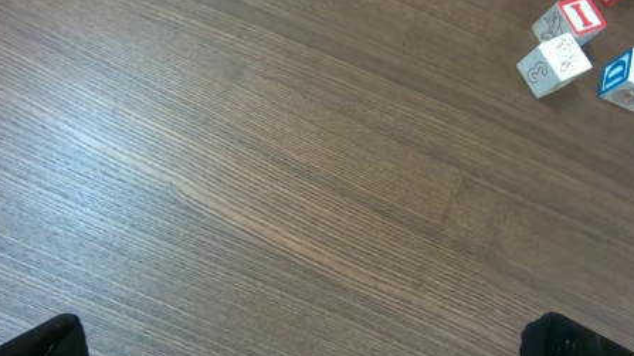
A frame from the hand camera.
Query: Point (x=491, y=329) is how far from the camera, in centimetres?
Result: Roughly 28.3 centimetres.
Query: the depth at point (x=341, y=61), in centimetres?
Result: I'd estimate 31.8 centimetres.
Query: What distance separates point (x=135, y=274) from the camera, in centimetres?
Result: Maybe 25.6 centimetres.
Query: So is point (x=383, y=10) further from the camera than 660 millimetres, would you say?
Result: nope
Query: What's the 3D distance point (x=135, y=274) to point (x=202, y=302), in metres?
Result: I get 0.040 metres.
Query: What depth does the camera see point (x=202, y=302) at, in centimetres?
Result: 25.8 centimetres, roughly.
